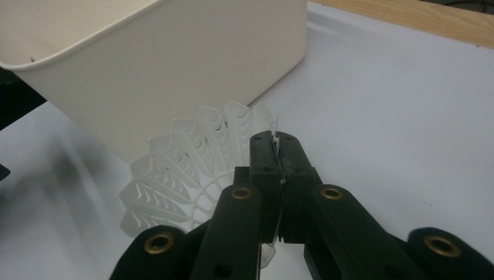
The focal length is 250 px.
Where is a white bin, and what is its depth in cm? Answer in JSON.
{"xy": [129, 61], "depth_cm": 16.2}
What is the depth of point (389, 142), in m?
0.230
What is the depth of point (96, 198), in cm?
26.0
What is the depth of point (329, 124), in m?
0.254
